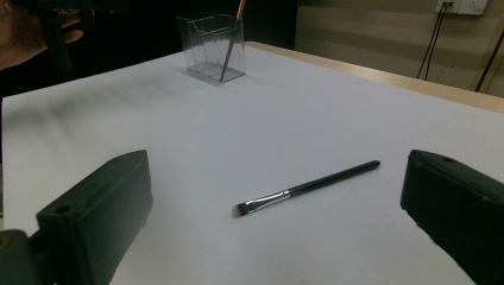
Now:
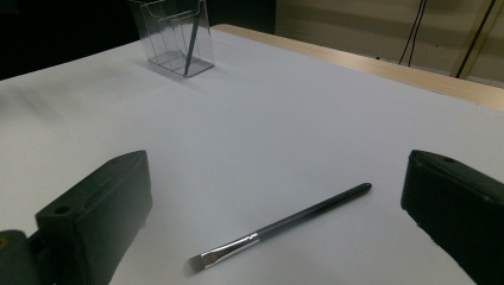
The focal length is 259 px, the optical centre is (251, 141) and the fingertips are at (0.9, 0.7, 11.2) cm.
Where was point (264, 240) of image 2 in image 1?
[294, 197]
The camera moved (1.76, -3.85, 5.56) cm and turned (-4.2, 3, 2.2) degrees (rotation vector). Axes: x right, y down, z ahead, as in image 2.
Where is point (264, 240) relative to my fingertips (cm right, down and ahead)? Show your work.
Same point in image 1: (294, 197)
Lens distortion: small
With the camera's turn undone = (294, 197) rotated by (4.2, -3, -2.2) degrees = (281, 176)
Shift in y = 176 - 240 = -64 px
Pixels from centre = 176 - 141 = 35 px
Depth = (focal length × move down - pixels from centre × move ahead) / shift = (259 × (-3.85) - 35 × 5.56) / (-64) = (-997.15 - 194.6) / (-64) = -1191.75 / (-64) = 18.6 cm
Right of the camera = (x - centre x) × depth / focal length = (264 - 251) × 18.6 / 259 = 0.9 cm
Down from the camera = (y - centre y) × depth / focal length = (240 - 141) × 18.6 / 259 = 7.1 cm
Offset = (right, down, depth) - fingertips = (0.9, 7.1, 18.6) - (0.9, 0.7, 11.2) = (0.0, 6.4, 7.4) cm
If I closed now, would that point be between the fingertips? no
